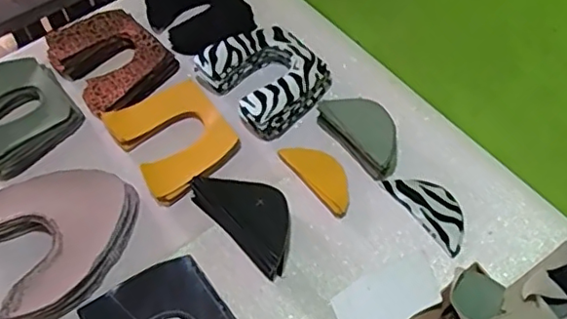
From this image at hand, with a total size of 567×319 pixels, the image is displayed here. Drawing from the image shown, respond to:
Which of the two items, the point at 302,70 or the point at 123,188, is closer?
the point at 123,188

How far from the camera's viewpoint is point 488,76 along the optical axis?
0.686 meters

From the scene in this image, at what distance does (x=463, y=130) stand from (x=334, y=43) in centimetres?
23.2

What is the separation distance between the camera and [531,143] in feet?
2.207

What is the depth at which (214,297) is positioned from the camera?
0.638 m

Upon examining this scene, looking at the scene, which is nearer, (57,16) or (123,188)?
(123,188)

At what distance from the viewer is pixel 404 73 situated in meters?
0.791

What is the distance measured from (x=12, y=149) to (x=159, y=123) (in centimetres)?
18.2

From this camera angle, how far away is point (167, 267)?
0.654 m

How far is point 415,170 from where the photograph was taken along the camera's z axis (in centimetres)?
72.4

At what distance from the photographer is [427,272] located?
520 millimetres

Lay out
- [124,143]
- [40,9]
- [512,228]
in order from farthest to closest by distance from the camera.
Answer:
1. [40,9]
2. [124,143]
3. [512,228]

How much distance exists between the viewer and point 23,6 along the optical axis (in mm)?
1005

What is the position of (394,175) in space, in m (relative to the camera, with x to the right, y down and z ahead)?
(0.132, 0.019, 0.716)

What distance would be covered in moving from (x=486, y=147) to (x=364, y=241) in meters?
0.202

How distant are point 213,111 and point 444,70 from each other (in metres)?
0.293

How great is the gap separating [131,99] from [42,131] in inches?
4.69

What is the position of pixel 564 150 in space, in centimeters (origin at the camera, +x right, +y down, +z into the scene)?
(29.6, -0.9, 63.3)

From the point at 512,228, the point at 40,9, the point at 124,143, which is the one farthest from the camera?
the point at 40,9

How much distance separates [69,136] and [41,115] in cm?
4.3

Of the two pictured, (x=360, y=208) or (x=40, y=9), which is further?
(x=40, y=9)

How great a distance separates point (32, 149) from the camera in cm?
75.3

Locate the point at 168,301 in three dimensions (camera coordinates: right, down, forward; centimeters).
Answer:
(-12.4, 15.2, 63.5)
